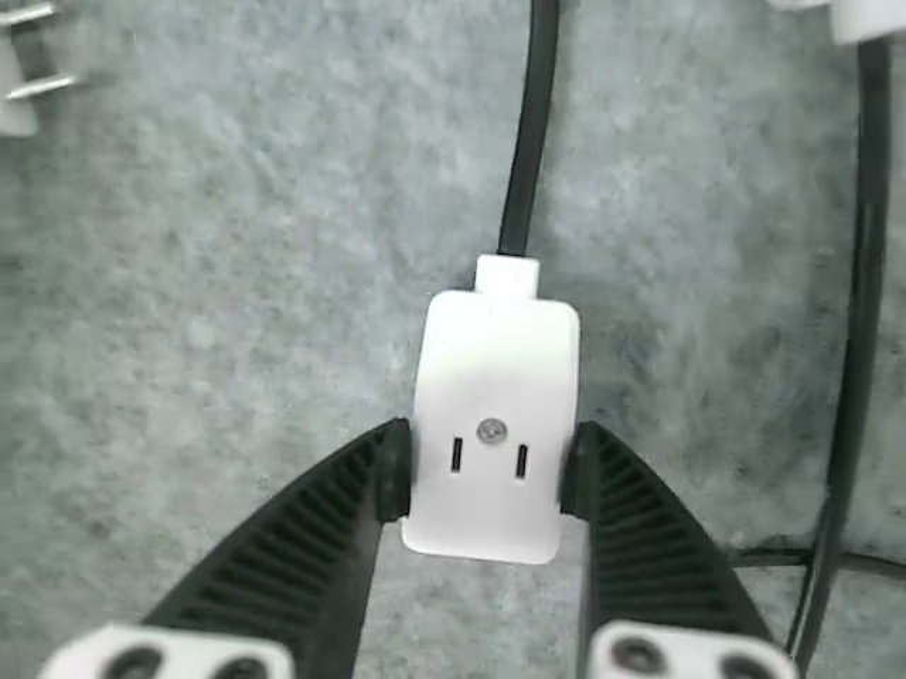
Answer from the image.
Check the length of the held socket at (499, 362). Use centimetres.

~6 centimetres

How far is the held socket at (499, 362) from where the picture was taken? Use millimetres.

~118 millimetres

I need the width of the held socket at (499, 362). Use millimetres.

~30 millimetres

